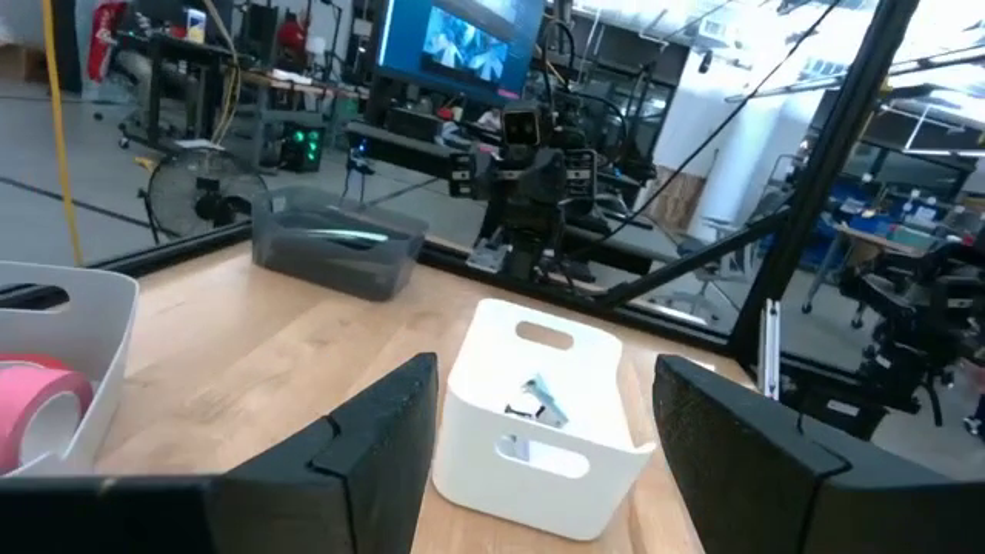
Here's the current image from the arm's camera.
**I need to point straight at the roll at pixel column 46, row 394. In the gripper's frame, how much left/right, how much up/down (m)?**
To center the roll at pixel column 46, row 394 on the tool axis, the gripper moves 0.233 m left and 0.080 m down.

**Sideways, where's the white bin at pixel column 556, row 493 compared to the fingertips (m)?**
For the white bin at pixel column 556, row 493: 0.027 m right.

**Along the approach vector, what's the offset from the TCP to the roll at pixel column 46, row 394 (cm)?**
11.3 cm or so.

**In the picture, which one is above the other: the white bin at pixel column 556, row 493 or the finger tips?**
The finger tips appear above the white bin at pixel column 556, row 493 in the picture.

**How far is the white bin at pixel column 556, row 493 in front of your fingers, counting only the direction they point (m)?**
The white bin at pixel column 556, row 493: 0.155 m.

